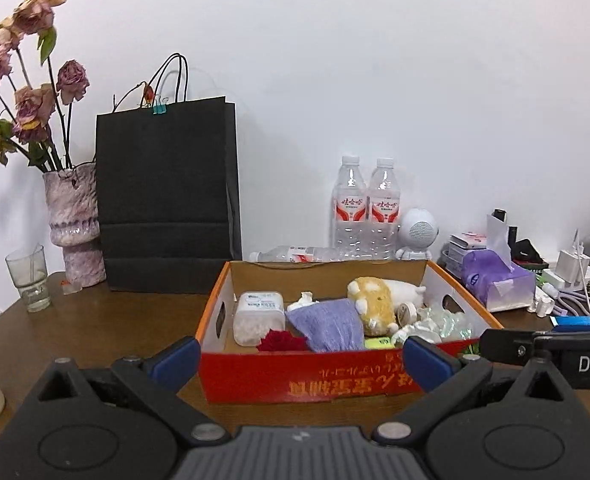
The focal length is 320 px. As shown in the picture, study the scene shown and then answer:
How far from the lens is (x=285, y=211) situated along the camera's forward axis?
625 mm

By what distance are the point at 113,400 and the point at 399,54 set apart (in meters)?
0.673

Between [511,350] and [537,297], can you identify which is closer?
[511,350]

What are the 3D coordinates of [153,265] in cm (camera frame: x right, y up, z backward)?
(-24.9, -4.1, -52.0)

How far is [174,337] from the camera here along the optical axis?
0.403 metres

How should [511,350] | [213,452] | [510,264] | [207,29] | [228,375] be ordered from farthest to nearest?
[207,29] > [510,264] > [228,375] > [511,350] > [213,452]

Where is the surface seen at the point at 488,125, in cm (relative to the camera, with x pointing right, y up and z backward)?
(42.4, 26.0, -57.6)

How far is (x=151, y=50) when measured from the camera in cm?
51.2

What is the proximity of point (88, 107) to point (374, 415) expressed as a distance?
74.8 cm

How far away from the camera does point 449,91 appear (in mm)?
555

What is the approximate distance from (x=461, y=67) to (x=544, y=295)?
0.490m

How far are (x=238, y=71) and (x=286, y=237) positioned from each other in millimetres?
345

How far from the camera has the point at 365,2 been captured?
497mm

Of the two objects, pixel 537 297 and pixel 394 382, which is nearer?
pixel 394 382

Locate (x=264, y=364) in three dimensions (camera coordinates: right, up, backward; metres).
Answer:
(-0.028, -0.111, -0.269)

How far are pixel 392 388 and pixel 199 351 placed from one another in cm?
23.8

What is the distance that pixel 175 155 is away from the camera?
47.5 cm

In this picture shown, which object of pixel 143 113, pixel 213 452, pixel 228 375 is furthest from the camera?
pixel 143 113

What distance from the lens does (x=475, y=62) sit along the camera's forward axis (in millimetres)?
533

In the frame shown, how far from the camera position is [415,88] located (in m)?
0.554

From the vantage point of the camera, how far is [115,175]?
1.576 ft

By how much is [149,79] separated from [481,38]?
0.714 m
